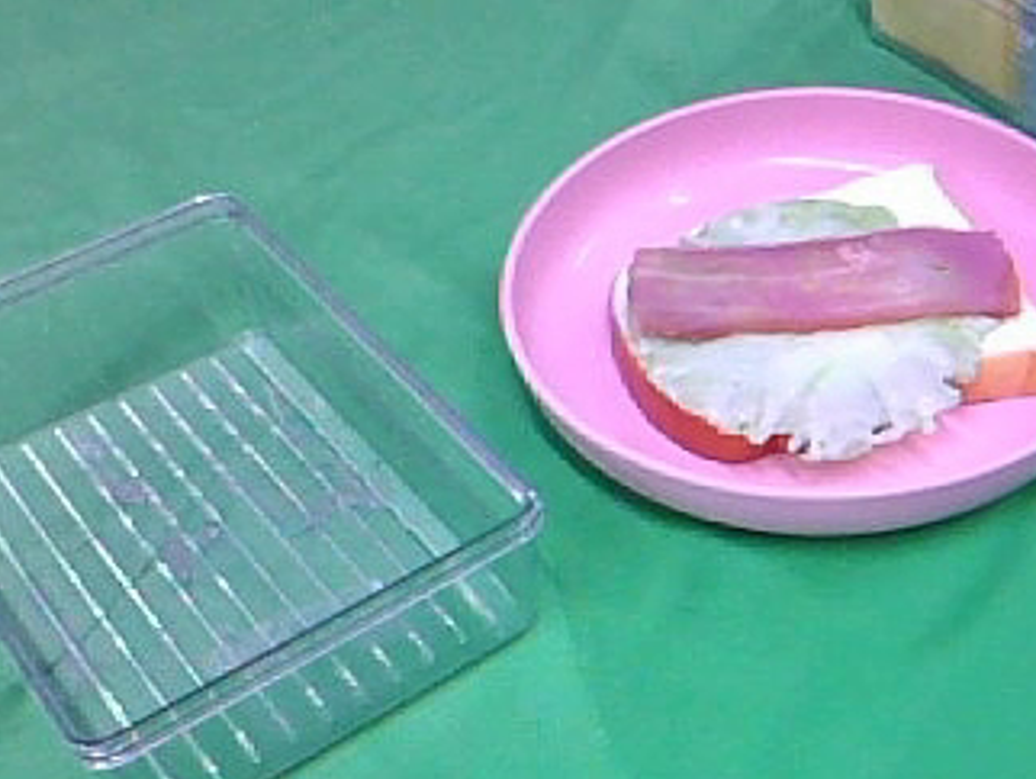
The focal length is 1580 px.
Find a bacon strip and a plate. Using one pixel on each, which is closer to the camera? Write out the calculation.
Bacon strip: at (918, 272), depth ≈ 51.4 cm
Plate: at (667, 175), depth ≈ 57.5 cm
Compare the depths: 51.4 < 57.5
Closer to the camera: bacon strip
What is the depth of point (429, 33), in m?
0.678
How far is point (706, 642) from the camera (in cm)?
46.0
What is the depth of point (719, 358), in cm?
49.9
